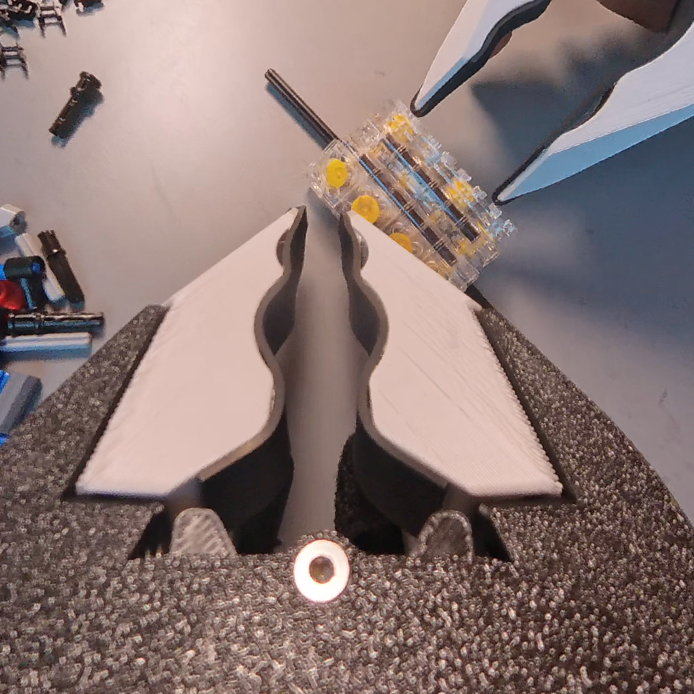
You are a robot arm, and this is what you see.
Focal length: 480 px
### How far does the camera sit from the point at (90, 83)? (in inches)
5.7 in

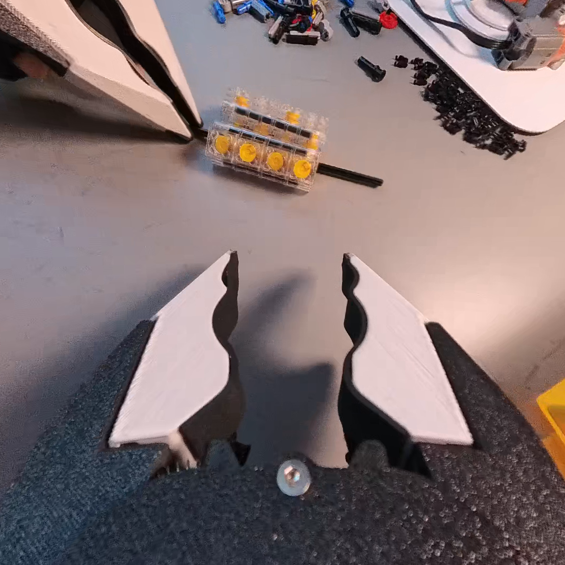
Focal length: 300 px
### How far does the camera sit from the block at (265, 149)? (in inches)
6.8 in

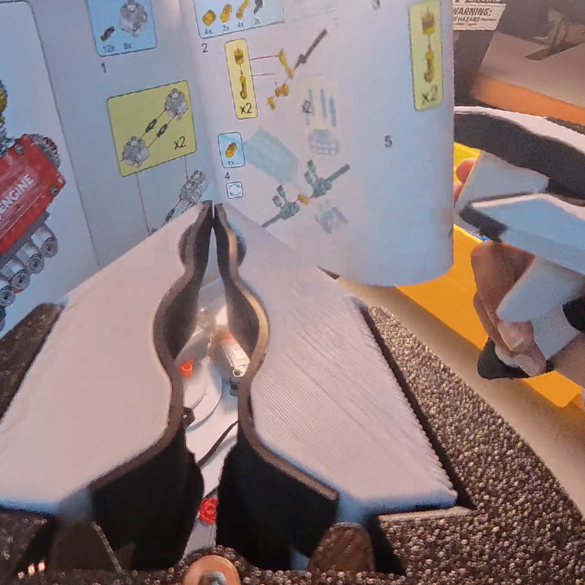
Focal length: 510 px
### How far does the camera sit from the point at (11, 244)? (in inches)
6.9 in

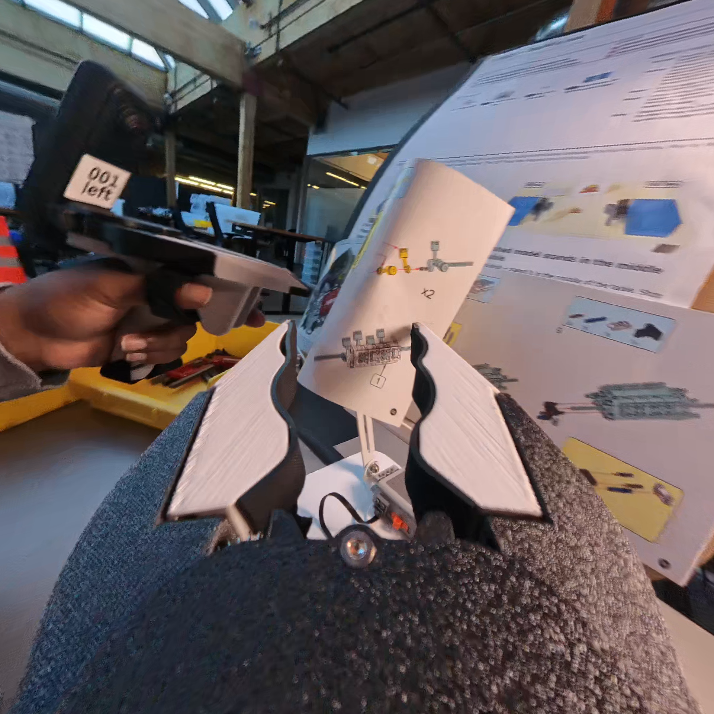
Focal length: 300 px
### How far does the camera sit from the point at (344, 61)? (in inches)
160.9 in

